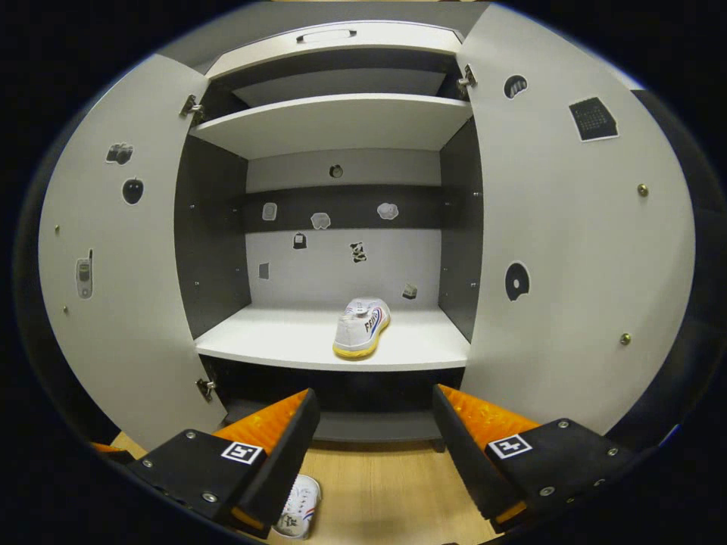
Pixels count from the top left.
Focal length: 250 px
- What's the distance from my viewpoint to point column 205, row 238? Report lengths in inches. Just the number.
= 15.7
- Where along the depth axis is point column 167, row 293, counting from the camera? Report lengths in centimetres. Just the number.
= 29.1
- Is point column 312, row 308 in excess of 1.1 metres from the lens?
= no
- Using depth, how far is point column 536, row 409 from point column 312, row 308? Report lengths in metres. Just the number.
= 0.519
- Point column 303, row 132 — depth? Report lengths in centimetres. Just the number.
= 39.5
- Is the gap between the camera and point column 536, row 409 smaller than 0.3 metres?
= yes
